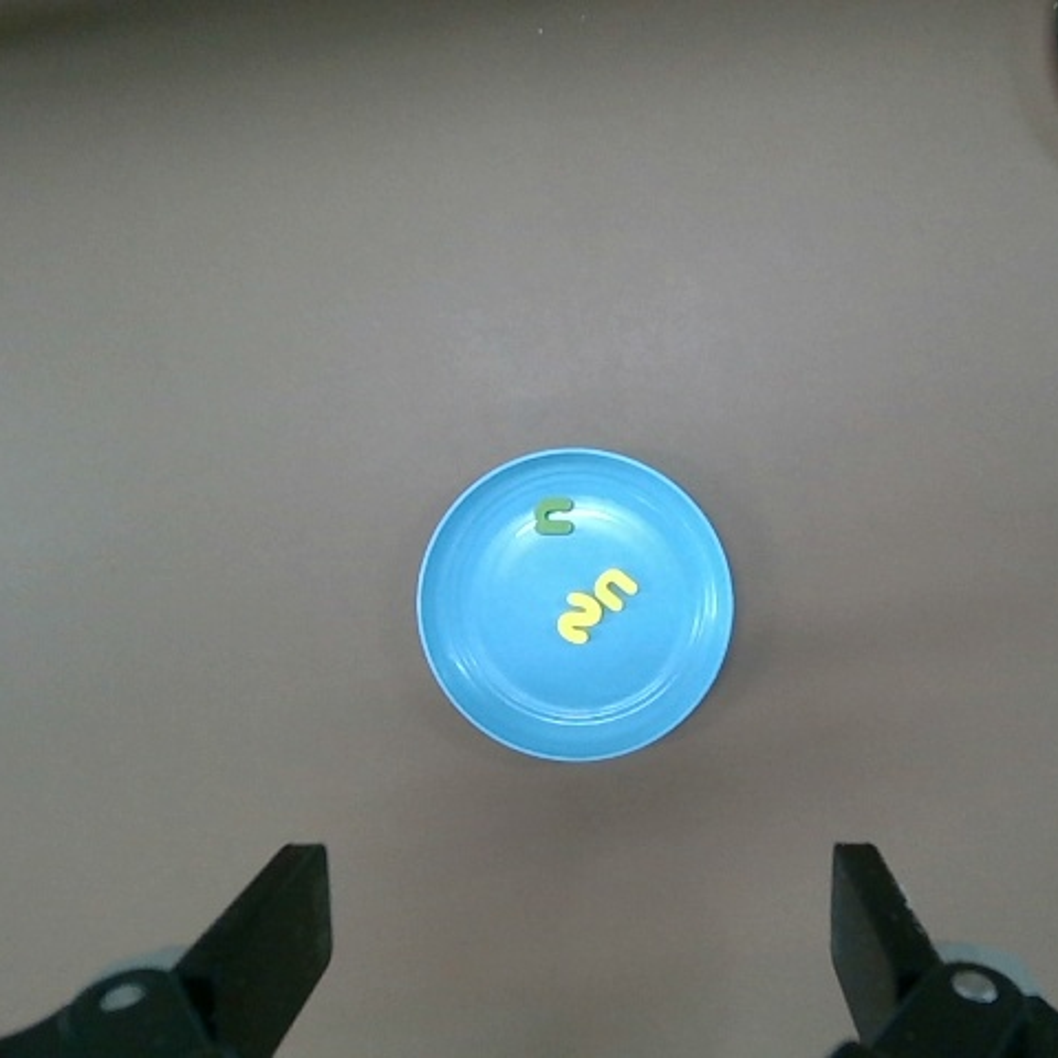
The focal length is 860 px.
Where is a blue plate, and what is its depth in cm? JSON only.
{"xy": [554, 695], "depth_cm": 55.4}
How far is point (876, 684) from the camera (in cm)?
56.4
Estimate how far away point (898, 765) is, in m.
0.57
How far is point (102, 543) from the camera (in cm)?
55.3
